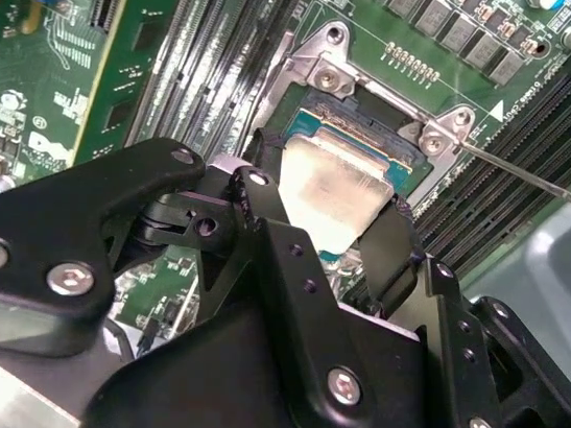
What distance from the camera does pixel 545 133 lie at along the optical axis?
14.7 centimetres

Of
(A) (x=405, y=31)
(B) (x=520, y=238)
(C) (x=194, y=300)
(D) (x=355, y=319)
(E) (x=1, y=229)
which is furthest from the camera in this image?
(C) (x=194, y=300)

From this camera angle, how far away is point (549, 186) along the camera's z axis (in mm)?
109

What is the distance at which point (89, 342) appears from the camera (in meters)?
0.062

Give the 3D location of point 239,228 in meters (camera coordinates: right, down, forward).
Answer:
(-0.011, 0.003, 0.101)

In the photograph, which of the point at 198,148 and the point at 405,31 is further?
the point at 198,148

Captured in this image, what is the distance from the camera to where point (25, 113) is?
0.164 metres

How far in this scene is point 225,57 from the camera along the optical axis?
143 millimetres

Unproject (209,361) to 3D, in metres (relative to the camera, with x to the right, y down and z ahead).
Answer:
(-0.011, 0.022, 0.063)

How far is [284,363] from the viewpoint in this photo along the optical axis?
6.6 cm

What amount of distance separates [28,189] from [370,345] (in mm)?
68

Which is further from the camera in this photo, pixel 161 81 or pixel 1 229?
pixel 161 81

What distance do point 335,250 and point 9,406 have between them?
118 millimetres

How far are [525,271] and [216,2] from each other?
16.2 centimetres

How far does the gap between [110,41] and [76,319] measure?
84 mm

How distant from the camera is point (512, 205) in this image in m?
0.168

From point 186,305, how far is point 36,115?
114mm

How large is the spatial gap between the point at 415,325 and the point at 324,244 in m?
0.064

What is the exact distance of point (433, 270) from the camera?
0.379 feet

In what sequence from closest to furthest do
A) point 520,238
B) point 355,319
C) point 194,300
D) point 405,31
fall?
point 355,319
point 405,31
point 520,238
point 194,300

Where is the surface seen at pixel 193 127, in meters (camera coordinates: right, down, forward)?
(-0.035, -0.033, 0.160)

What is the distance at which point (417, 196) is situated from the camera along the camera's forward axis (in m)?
0.169

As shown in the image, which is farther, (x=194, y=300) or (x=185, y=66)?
(x=194, y=300)
